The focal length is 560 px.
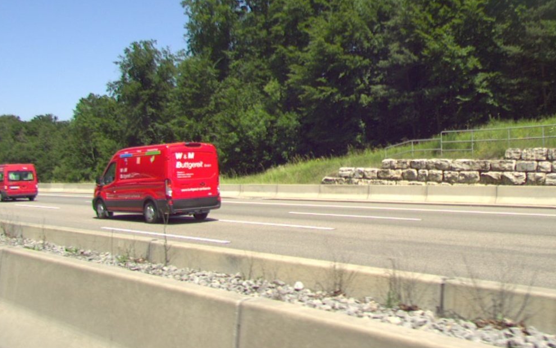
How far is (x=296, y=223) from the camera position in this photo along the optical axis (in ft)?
57.4

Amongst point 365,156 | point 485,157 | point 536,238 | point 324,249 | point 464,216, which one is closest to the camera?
point 324,249

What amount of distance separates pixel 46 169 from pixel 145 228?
2083 cm

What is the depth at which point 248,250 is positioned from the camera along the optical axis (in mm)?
11301

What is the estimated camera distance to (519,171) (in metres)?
26.0

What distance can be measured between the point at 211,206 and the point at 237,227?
109cm

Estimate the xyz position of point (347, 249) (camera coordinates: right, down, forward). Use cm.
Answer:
(140, 147, 1114)

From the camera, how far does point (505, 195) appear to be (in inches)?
897

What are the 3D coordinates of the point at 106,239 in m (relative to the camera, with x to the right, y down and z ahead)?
(-4.10, 1.53, 14.13)

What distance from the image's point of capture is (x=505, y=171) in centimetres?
2656

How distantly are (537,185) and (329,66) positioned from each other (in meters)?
20.8

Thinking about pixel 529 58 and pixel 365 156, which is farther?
pixel 365 156

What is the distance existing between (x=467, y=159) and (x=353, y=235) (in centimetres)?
1733

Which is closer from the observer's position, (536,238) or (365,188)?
(536,238)

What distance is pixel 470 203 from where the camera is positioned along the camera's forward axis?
23.8 m

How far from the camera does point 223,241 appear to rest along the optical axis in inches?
514

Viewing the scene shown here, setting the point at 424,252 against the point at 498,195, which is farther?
the point at 498,195

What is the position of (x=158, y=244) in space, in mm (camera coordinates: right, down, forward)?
(-2657, 1523, 12924)

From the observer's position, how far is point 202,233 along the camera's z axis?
1527 cm

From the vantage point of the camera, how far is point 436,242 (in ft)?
38.5

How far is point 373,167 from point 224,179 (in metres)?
21.4

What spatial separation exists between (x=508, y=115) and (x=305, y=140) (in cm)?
1837

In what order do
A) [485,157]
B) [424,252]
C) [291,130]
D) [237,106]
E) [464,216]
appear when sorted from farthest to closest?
[237,106] → [291,130] → [485,157] → [464,216] → [424,252]
